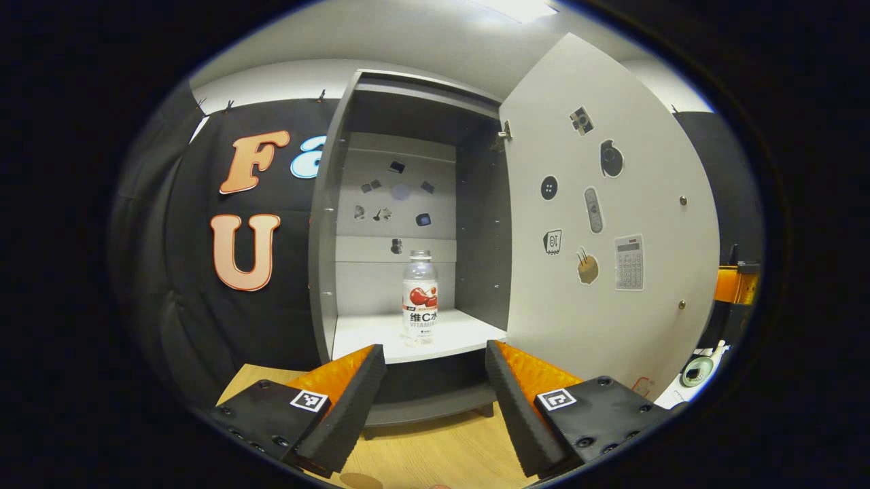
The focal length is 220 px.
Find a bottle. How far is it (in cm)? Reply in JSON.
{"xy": [418, 277], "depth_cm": 36.8}
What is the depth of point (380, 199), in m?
0.61
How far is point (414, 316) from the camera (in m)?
0.36
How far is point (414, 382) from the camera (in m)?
0.47
